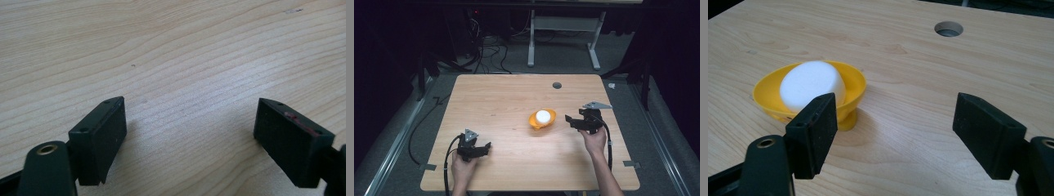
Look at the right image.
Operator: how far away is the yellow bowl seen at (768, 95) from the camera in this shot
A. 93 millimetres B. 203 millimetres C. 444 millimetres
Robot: B
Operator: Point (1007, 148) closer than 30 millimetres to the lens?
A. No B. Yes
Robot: A
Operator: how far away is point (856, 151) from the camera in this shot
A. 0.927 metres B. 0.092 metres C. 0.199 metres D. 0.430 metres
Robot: C
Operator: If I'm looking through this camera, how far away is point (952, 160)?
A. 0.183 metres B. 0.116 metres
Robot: A
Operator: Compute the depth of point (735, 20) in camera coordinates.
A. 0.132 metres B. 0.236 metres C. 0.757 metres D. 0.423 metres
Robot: D
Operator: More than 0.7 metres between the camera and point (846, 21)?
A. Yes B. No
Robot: B
